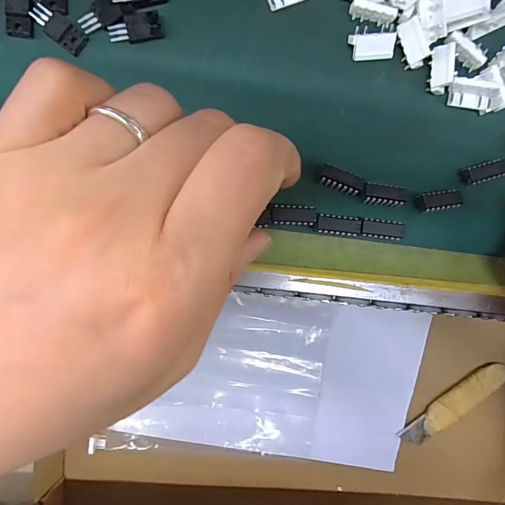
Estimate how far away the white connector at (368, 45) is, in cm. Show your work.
Endpoints: (347, 42), (396, 42)
Real span ≈ 2.1 cm
Span in the image = 396 − 347 = 49 px
Focal length ≈ 370 px
Distance = focal length × real span ÷ span in the image = 370 × 2.1 ÷ 49 = 15.9 cm
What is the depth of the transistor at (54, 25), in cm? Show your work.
Endpoints: (31, 4), (84, 48)
Real span ≈ 2.8 cm
Span in the image = √((84 − 31)² + (48 − 4)²) = 69 px
Distance = focal length × real span ÷ span in the image = 370 × 2.8 ÷ 69 = 15.0 cm
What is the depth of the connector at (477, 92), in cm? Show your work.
Endpoints: (448, 88), (502, 97)
Real span ≈ 2.4 cm
Span in the image = √((502 − 448)² + (97 − 88)²) = 55 px
Distance = focal length × real span ÷ span in the image = 370 × 2.4 ÷ 55 = 16.1 cm
